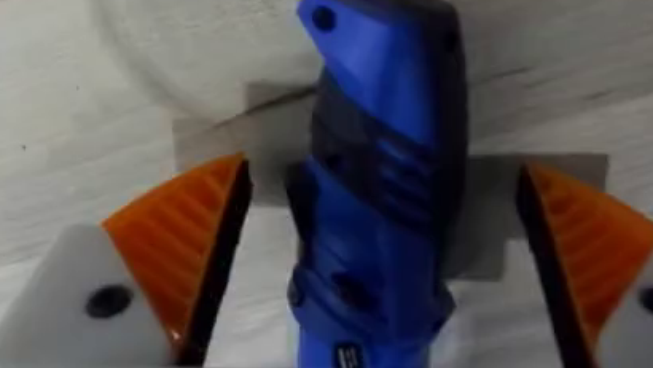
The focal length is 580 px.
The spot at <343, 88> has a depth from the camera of 16.2 centimeters.
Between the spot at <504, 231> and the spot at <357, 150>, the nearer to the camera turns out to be the spot at <357, 150>.
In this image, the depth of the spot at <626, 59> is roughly 17.3 centimeters.
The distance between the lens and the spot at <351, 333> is 20.7 centimeters.
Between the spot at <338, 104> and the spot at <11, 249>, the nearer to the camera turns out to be the spot at <338, 104>.
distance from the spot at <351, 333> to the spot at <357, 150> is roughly 7.4 centimeters
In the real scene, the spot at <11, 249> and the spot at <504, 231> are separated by 19.4 centimeters, point to point.
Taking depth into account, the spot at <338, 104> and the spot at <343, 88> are 1.8 centimeters apart.
